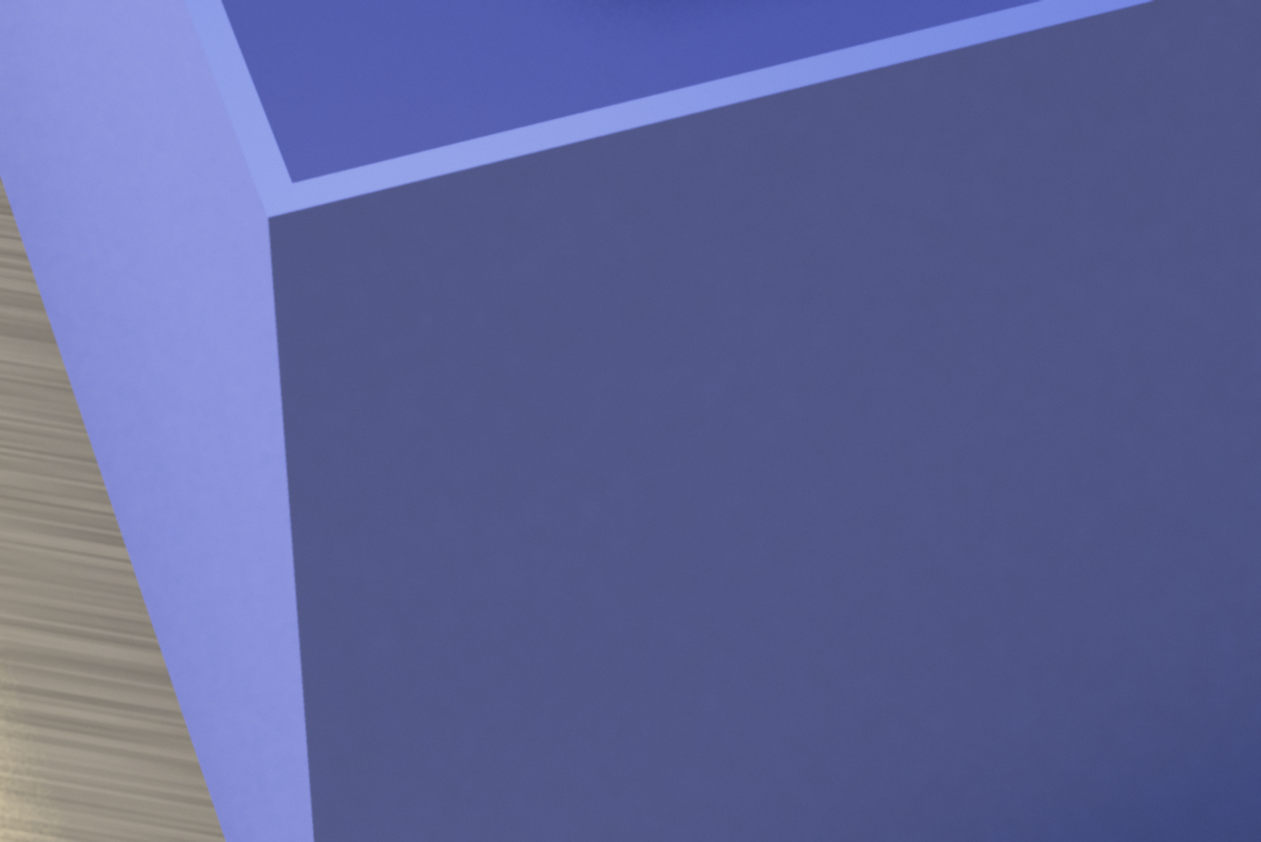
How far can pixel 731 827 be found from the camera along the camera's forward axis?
665mm

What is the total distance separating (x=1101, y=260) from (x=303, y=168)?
263 mm

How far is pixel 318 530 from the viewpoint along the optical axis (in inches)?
22.80

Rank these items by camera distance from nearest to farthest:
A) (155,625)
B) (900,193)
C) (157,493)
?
1. (900,193)
2. (157,493)
3. (155,625)

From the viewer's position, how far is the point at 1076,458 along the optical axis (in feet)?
2.041

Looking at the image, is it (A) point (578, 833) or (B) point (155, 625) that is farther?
(B) point (155, 625)

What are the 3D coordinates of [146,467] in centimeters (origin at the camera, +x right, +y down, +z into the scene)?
(-7.4, 0.7, 71.6)

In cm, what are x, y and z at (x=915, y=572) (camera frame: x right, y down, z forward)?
(3.8, 2.0, 63.0)

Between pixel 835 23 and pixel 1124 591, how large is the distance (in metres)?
0.220

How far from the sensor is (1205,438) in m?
0.628

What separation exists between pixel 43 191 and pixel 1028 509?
8.11 inches

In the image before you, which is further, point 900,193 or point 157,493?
point 157,493

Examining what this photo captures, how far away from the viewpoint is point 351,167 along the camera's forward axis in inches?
32.44

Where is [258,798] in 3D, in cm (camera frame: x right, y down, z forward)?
(-5.4, 5.5, 68.2)

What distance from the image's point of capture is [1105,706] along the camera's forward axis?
67.3 centimetres

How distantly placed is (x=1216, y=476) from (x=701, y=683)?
7.6 centimetres

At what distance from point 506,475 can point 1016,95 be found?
0.081 m

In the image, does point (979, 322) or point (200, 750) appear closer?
point (979, 322)

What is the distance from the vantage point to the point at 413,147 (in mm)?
827

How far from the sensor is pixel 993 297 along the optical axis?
58.8cm

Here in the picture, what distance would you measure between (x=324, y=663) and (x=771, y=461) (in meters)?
0.063

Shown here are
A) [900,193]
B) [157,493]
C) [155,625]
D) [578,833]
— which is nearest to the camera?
[900,193]

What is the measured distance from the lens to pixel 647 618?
2.026ft
